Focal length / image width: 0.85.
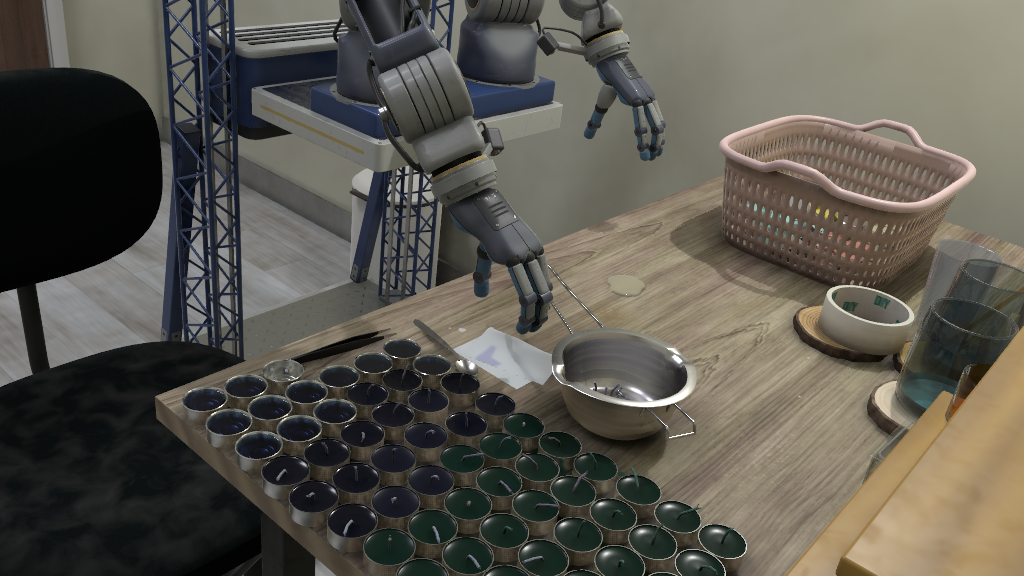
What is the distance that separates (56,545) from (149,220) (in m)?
0.520

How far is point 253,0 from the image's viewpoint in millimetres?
2836

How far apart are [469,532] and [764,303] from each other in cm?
57.2

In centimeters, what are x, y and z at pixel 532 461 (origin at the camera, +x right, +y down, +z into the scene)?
(1.7, 14.6, 73.7)

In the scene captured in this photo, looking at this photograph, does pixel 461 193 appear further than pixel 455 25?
No

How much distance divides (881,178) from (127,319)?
1.842 meters

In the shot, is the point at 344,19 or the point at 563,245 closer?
the point at 563,245

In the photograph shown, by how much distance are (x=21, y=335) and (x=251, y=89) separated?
111.5cm

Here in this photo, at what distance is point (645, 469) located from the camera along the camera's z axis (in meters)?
0.778

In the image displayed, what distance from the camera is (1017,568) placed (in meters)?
0.405

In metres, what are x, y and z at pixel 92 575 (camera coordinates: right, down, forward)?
(-0.461, 0.316, 0.965)

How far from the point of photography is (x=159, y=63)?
3.328 metres

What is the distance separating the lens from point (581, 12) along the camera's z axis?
1.211 metres

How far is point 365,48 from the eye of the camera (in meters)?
1.324

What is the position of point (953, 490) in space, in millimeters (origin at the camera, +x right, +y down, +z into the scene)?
(227, 104, 452)

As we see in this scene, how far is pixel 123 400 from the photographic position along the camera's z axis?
48.93 inches

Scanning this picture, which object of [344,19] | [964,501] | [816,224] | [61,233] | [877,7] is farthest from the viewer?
[877,7]

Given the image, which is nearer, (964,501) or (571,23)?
(964,501)

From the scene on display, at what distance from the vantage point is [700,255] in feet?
3.967

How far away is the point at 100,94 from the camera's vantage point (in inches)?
47.07

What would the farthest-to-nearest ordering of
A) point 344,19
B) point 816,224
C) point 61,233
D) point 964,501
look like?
point 344,19 > point 61,233 > point 816,224 > point 964,501

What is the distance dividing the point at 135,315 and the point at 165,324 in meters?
0.546

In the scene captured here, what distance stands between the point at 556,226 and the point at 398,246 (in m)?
0.414
